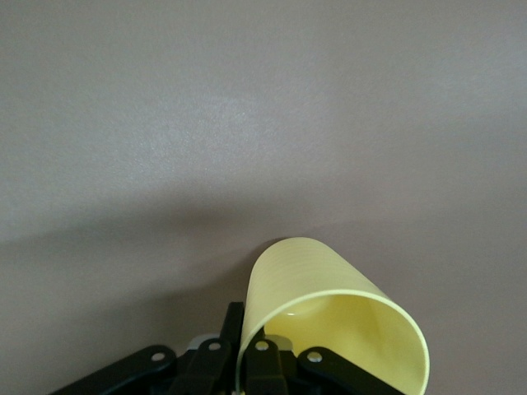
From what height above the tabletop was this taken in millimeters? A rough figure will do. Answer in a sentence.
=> The camera is 189 mm above the tabletop.
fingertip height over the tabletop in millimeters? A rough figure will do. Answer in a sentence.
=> To bring its tips level with the tabletop, the hand must descend 33 mm.
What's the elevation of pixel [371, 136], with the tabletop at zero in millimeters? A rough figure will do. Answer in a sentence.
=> Pixel [371, 136] is 0 mm above the tabletop.
